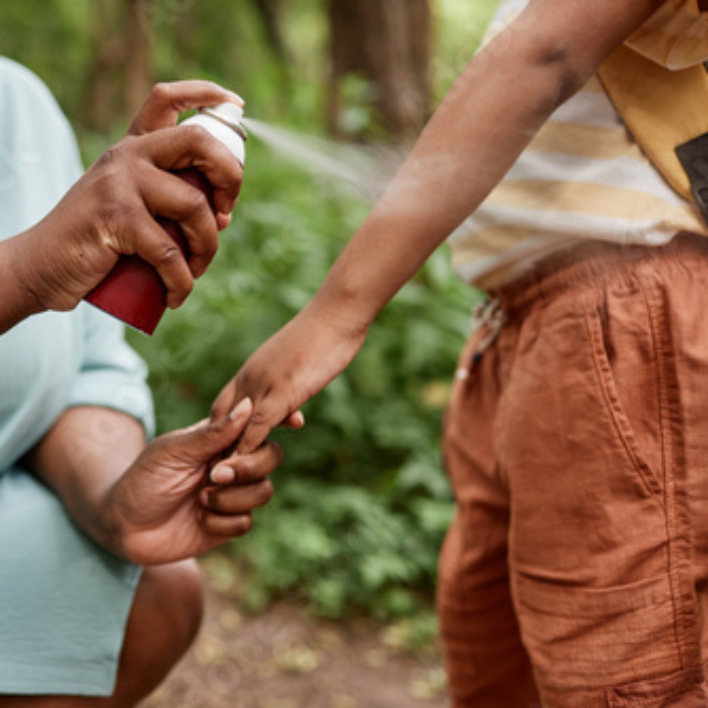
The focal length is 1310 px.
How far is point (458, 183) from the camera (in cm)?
83.0
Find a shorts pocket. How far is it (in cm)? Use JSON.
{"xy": [632, 378], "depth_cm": 83.3}
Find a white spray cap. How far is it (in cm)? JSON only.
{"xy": [223, 126], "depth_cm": 82.2}
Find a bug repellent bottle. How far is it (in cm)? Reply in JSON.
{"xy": [140, 276], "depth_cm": 82.9}
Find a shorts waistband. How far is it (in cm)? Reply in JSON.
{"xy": [603, 268], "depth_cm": 85.3}
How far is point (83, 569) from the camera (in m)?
1.030
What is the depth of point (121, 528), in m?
0.989
